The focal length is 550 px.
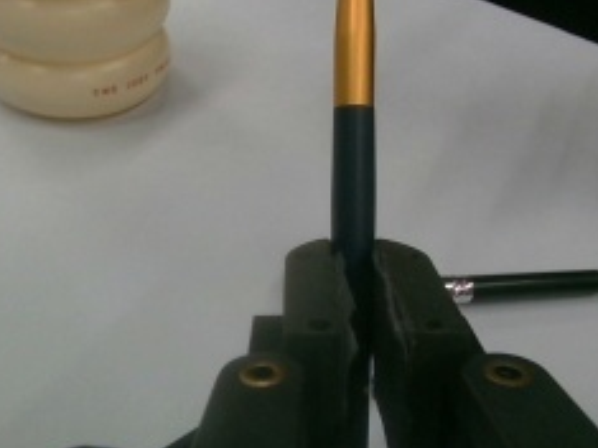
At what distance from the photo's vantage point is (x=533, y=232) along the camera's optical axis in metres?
0.29

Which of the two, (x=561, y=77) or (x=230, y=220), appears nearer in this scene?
(x=230, y=220)

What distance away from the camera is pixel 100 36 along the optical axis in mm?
256

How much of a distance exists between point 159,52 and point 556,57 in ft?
1.04

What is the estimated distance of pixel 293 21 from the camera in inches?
16.08

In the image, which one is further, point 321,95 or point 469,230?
point 321,95

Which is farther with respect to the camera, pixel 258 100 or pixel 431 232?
pixel 258 100

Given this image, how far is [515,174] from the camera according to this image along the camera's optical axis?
0.32 m

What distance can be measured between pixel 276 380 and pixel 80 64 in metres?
0.24

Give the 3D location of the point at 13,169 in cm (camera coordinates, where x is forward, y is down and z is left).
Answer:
(25.6, -2.5, 13.3)

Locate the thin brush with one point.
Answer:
(352, 138)

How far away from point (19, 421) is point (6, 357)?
0.03 m

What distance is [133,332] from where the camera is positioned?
0.676 feet

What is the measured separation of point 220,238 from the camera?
247 mm

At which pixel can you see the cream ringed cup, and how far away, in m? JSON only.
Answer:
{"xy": [67, 34], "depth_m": 0.249}

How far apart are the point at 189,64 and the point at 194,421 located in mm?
232

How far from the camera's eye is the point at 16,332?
198mm

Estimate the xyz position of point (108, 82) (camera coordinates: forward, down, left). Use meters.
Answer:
(0.272, -0.069, 0.093)

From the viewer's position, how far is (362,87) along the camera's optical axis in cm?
8.7
